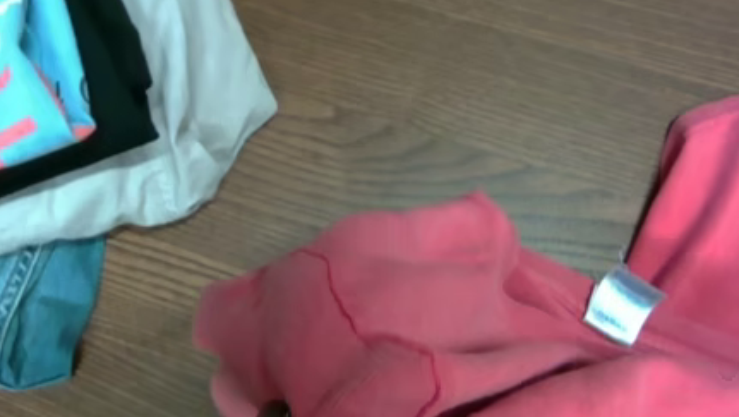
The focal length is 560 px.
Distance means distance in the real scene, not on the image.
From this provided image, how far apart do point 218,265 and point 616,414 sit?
0.236 meters

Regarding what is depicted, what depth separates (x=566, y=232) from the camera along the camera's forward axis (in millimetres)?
368

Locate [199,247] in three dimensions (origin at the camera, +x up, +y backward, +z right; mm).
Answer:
(-25, -345, -109)

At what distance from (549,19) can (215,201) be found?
0.855ft

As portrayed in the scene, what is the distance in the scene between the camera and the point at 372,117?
1.238ft

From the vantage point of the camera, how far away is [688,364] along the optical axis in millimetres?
309

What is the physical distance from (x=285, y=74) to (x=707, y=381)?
304 mm

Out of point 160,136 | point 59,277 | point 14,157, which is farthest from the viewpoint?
point 59,277

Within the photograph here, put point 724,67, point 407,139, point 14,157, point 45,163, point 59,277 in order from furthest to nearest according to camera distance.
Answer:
point 724,67 > point 407,139 > point 59,277 > point 45,163 > point 14,157

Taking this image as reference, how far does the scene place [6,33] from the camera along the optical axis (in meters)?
0.223

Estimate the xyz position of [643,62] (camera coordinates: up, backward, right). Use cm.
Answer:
(9.8, -40.2, 18.3)

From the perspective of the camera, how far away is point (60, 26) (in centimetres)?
24.3

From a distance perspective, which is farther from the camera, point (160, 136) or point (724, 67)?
point (724, 67)

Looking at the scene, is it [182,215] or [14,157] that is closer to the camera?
[14,157]

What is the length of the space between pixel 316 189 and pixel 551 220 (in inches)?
5.93

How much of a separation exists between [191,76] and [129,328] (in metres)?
0.159

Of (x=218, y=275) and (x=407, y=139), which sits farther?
(x=407, y=139)

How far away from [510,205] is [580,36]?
0.131 m

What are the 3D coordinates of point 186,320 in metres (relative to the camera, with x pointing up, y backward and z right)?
(-0.069, -0.334, -0.114)

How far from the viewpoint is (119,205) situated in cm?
29.9

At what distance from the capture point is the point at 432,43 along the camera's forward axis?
39.4 cm

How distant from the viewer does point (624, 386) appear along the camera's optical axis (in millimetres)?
295

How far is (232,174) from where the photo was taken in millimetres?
359
